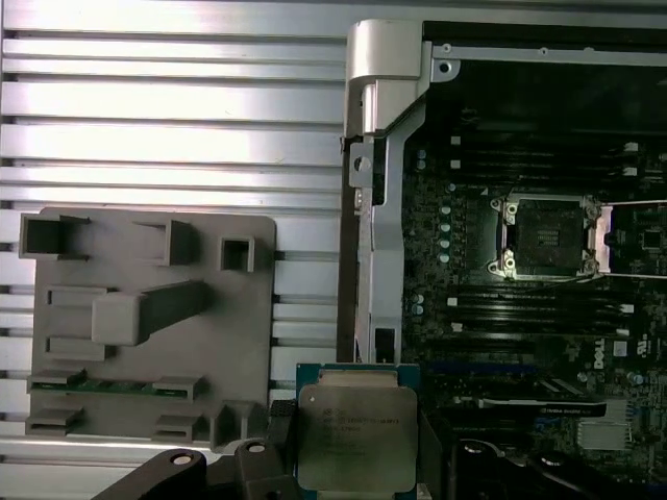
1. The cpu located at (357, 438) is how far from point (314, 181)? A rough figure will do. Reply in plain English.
distance from point (314, 181) to the cpu located at (357, 438) is roughly 270 millimeters
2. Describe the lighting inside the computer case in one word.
Dim
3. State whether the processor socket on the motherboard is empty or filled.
The processor socket is empty.
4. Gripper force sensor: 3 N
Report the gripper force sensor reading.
The gripper force sensor reads 3 N.
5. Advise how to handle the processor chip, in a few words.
Hold it gently by its edges.
